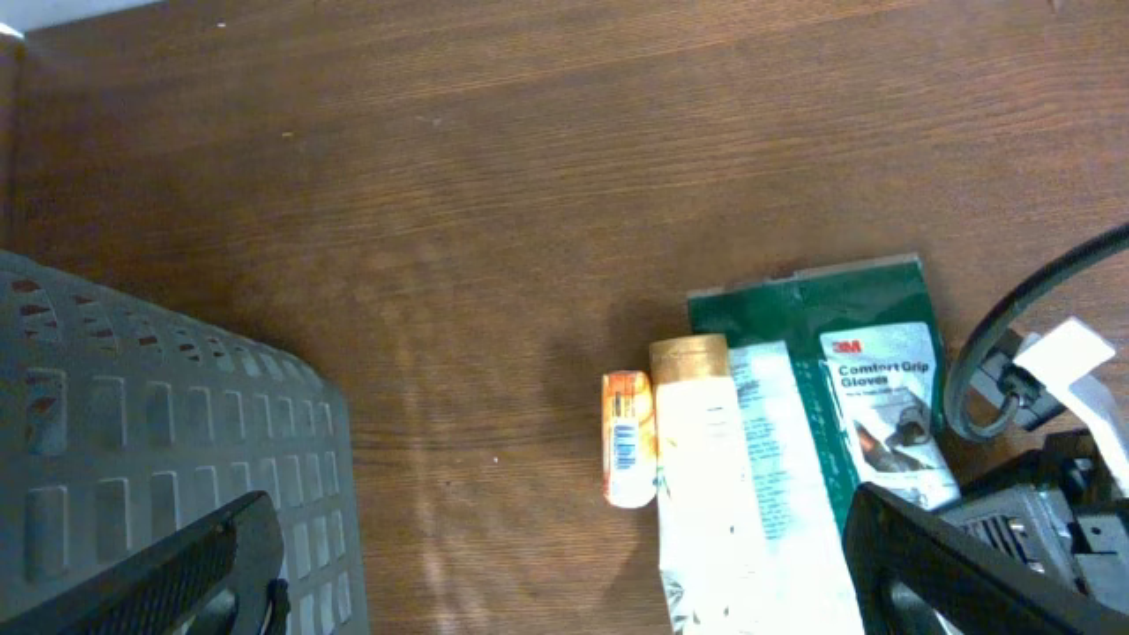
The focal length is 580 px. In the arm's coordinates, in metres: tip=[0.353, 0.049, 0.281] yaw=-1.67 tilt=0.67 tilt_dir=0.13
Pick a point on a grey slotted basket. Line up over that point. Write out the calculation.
Grey slotted basket: at (166, 415)
Going straight down, the gripper lands at: (636, 458)
Error right in the image ≈ -0.178 m
Error up in the image ≈ 0.019 m
Image right, in the arm's axes = (cos(yaw), sin(yaw)) = (cos(-1.67), sin(-1.67)) = (-0.099, -0.995)
Image up, in the arm's axes = (-sin(yaw), cos(yaw)) = (0.995, -0.099)
Move = error right × image right + error up × image up = -0.178 × (-0.099, -0.995) + 0.019 × (0.995, -0.099) = (0.037, 0.175) m
Target = tip + move = (0.353, 0.049) + (0.037, 0.175) = (0.390, 0.224) m
Length of the move = √(0.037² + 0.175²) = 0.179 m
Lined up before moving (within 0.02 m)? 0.179 ≥ 0.02, so no
